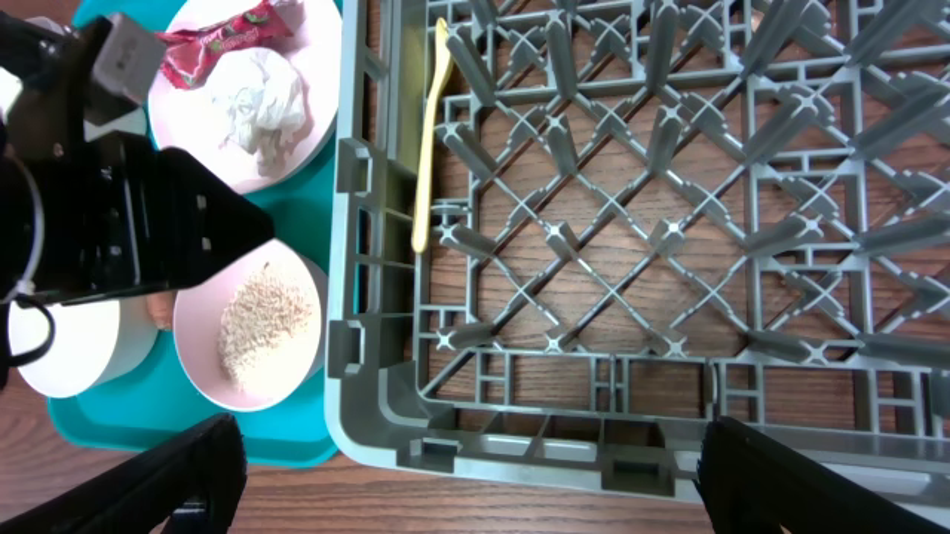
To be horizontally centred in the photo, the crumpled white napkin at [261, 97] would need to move right.
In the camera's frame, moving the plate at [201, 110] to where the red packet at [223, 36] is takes 40mm to the right, 41mm up and 43mm back.
